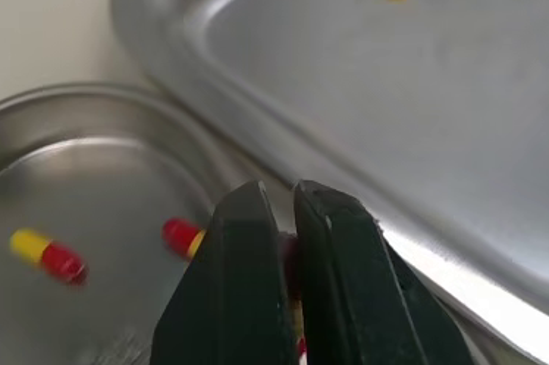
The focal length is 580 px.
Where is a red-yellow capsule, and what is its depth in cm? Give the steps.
Location: (62, 263)
Edges: (12, 235), (85, 276)
Size in the image = sqrt((85 - 12)**2 + (276 - 235)**2) = 84 px
Real size ~ 2.5 cm
Distance from the camera = focal length * real size / size in the image = 580 * 2.5 / 84 = 17.3 cm
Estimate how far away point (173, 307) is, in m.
0.07
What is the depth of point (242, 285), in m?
0.07
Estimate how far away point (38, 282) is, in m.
0.16
